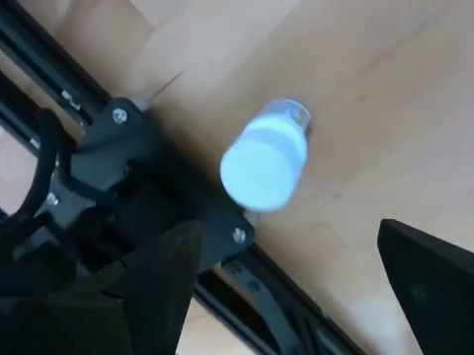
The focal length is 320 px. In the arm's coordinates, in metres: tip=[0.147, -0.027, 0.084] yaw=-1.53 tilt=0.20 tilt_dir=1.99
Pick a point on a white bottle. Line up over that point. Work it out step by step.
White bottle: at (264, 162)
Spot straight below the gripper: (294, 194)
Gap right in the image ≈ -0.013 m
Gap up in the image ≈ 0.014 m
Image right, in the arm's axes = (cos(yaw), sin(yaw)) = (cos(-1.53), sin(-1.53)) = (0.041, -0.999)
Image up, in the arm's axes = (-sin(yaw), cos(yaw)) = (0.999, 0.041)
Move = gap right × image right + gap up × image up = -0.013 × (0.041, -0.999) + 0.014 × (0.999, 0.041) = (0.013, 0.014) m
Target = tip + move = (0.147, -0.027) + (0.013, 0.014) = (0.160, -0.013) m
Distance to move = √(0.013² + 0.014²) = 0.019 m
Lined up before moving (within 0.02 m)? 0.019 < 0.02, so yes
